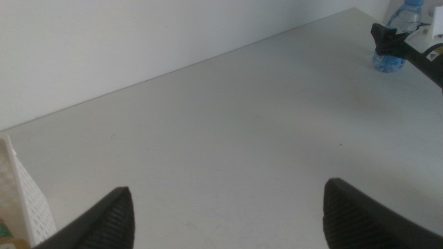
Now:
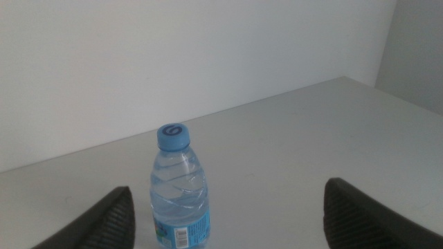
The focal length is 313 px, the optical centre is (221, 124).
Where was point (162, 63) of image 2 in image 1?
[179, 14]
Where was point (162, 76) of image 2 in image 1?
[180, 25]
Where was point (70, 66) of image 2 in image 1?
[99, 24]
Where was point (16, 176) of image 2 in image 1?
[67, 119]
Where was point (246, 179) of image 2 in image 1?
[255, 121]
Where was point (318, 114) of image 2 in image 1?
[325, 54]
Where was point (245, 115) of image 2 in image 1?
[256, 55]
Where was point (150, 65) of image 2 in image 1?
[169, 16]
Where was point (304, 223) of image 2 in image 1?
[300, 160]
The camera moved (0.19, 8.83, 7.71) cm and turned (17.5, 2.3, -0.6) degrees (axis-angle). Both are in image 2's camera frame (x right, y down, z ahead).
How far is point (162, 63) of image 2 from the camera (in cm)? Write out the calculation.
Match in image 1: (179, 14)
Lens distortion: small
With the camera's turn undone = (179, 14) rotated by (-17.5, -2.3, 0.6) degrees = (169, 113)
Disparity in y = 113 − 63 = 50 px
Pixels from centre = 113 − 124 = -11 px
Depth = (focal length × move down − pixels from centre × move ahead) ÷ disparity = (313 × 8.83 − (-11) × 7.71) ÷ 50 = (2763.79 − (-84.81)) ÷ 50 = 2848.6 ÷ 50 = 57.0 cm
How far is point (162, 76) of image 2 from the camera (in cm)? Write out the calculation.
Match in image 1: (180, 25)
Lens distortion: small
With the camera's turn undone = (180, 25) rotated by (-17.5, -2.3, 0.6) degrees = (170, 123)
Disparity in y = 123 − 76 = 47 px
Pixels from centre = 123 − 124 = -1 px
Depth = (focal length × move down − pixels from centre × move ahead) ÷ disparity = (313 × 8.83 − (-1) × 7.71) ÷ 47 = (2763.79 − (-7.71)) ÷ 47 = 2771.5 ÷ 47 = 59.0 cm
